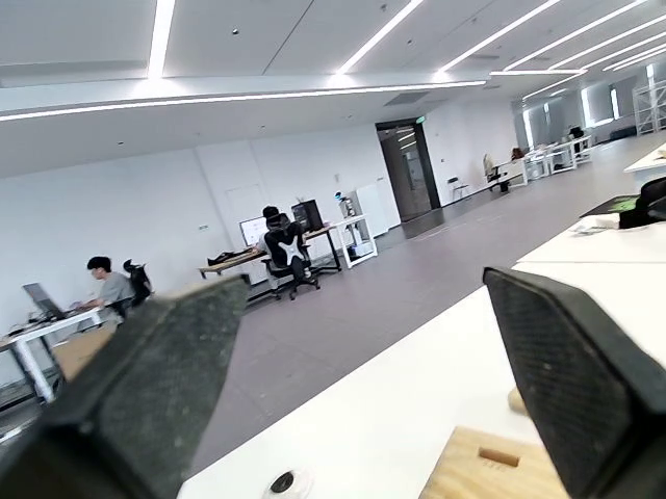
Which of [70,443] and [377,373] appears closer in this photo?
[70,443]

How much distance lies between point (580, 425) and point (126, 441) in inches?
3.12

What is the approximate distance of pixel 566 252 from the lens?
31.70 inches

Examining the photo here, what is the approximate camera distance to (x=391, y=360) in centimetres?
55.8

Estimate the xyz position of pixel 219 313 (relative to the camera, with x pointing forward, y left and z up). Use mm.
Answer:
(77, 31, -12)

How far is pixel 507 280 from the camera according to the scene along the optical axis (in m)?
0.081

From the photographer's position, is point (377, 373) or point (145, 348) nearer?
point (145, 348)

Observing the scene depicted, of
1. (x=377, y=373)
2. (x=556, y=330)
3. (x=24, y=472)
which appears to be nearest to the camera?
(x=24, y=472)

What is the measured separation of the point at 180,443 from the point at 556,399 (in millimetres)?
76

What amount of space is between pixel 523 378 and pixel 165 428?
8.0 centimetres

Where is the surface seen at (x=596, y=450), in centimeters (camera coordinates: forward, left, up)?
(5.3, -4.3, -3.2)

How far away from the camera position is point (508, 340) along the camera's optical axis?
85 millimetres

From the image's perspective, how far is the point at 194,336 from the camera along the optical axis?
6.8 centimetres

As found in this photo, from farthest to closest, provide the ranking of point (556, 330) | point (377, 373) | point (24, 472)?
point (377, 373), point (556, 330), point (24, 472)

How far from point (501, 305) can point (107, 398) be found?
0.089m

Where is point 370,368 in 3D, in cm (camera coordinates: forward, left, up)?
(55.2, -4.5, -17.9)

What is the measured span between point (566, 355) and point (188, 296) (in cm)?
7.8

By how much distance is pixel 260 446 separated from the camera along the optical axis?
1.436 feet

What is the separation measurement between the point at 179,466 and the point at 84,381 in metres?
0.025

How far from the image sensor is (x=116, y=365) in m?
0.053

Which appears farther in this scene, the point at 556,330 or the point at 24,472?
the point at 556,330

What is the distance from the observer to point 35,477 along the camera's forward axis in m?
0.041

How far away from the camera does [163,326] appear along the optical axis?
0.198ft
